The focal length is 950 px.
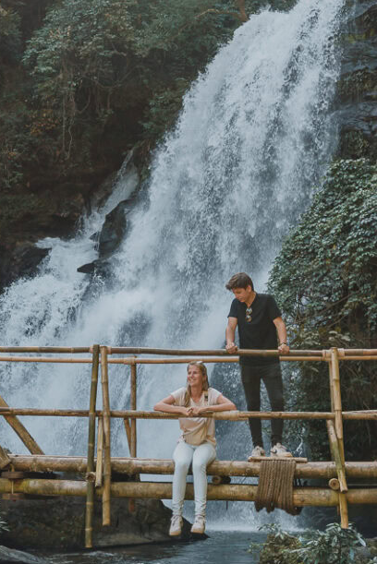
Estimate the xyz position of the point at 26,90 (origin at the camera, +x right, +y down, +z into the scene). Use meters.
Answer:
(-3.53, -4.15, 20.36)

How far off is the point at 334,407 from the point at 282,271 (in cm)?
722

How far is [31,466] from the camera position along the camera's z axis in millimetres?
6500

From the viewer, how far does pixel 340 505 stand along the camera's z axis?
5.84 m

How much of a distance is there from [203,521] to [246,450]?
283 inches

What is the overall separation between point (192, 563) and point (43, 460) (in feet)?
14.3

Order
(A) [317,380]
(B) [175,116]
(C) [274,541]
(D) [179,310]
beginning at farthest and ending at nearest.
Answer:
(B) [175,116] → (D) [179,310] → (A) [317,380] → (C) [274,541]

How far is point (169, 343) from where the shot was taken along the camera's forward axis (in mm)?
15158

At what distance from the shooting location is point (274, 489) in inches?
231

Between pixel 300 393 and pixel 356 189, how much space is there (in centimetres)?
316

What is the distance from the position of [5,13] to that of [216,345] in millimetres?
9670

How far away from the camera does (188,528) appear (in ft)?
38.3

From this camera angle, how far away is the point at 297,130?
15.6 m

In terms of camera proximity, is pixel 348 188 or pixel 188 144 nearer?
pixel 348 188

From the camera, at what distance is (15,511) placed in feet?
38.4

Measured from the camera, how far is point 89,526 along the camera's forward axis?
6.01 m

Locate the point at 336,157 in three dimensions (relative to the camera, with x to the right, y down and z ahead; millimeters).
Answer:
(2354, -1976, 14873)

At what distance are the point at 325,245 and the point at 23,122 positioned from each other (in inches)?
371

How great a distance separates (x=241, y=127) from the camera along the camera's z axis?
16.5m

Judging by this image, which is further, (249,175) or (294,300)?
(249,175)

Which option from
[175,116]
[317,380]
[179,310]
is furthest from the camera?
[175,116]

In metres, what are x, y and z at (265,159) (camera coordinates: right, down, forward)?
(1.29, -2.06, 15.72)

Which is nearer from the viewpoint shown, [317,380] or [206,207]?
[317,380]
